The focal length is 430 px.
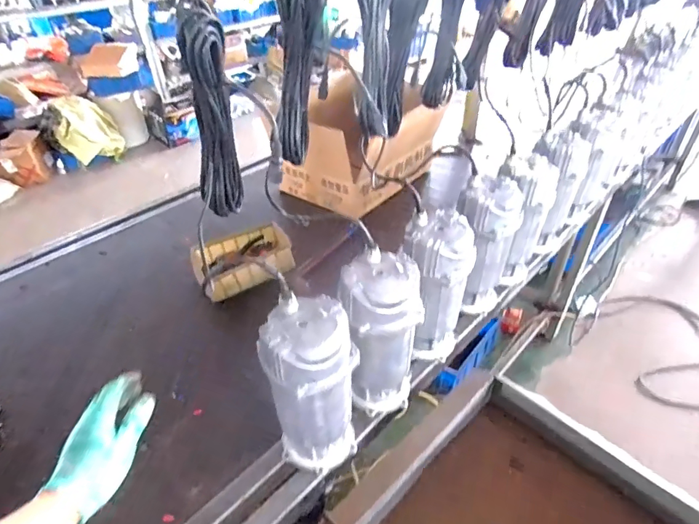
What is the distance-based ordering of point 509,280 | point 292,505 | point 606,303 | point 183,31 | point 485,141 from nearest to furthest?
point 183,31 < point 292,505 < point 509,280 < point 485,141 < point 606,303

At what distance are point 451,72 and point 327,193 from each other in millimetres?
495

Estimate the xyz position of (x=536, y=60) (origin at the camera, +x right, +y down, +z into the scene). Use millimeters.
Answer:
(700, -757, 1661)

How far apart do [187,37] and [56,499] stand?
586mm

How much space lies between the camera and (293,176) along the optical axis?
139.3 cm

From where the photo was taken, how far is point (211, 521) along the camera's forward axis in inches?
26.50

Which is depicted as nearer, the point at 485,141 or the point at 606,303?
the point at 485,141

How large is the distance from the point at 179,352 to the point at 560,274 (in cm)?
153.8

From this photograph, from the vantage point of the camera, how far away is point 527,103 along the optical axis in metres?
1.67

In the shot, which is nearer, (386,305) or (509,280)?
(386,305)

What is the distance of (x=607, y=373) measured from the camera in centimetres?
194.9

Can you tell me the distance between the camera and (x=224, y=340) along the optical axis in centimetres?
109.1

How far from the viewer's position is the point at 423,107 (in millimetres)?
1281

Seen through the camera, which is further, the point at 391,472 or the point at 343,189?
the point at 343,189

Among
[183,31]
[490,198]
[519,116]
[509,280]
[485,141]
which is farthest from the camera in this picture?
[485,141]

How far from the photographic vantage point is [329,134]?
122.7cm

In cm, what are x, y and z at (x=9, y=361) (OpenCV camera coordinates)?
(-71.7, 21.1, 88.7)

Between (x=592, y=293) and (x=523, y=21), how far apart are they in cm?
142.4

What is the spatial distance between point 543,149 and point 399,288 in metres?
0.65

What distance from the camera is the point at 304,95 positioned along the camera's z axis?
33.40 inches

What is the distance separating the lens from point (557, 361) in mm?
1996

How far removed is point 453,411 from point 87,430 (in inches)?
24.31

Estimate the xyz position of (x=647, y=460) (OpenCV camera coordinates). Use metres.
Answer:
(1.098, 0.735, 1.648)
